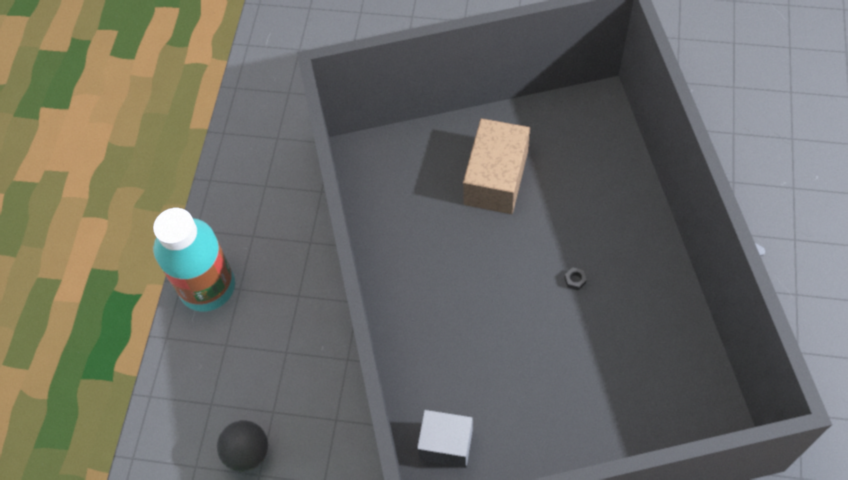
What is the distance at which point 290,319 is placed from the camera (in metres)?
0.865

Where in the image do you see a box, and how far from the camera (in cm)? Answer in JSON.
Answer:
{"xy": [496, 166], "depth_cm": 87.5}

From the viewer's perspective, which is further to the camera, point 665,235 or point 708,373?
point 665,235

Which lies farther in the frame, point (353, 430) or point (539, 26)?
point (539, 26)

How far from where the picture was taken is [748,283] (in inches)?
29.41

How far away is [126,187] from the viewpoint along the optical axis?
6.284ft

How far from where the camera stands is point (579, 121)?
941 millimetres

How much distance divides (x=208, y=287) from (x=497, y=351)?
0.244m

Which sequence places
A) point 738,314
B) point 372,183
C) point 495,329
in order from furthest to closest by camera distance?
1. point 372,183
2. point 495,329
3. point 738,314

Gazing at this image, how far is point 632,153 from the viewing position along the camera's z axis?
922 mm

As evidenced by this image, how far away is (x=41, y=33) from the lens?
209.9 centimetres

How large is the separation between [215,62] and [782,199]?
1.399m

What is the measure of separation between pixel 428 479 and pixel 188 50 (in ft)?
4.825

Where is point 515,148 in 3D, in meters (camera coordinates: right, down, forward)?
(0.080, -0.080, 0.883)

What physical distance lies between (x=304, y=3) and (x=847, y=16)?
53.4cm

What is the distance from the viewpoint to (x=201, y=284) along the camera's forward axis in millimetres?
829

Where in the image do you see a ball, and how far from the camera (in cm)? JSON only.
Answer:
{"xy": [242, 446], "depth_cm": 77.6}

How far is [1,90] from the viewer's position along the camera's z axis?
2.036 meters

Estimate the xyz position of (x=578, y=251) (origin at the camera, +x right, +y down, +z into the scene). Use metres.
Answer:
(0.134, 0.010, 0.879)
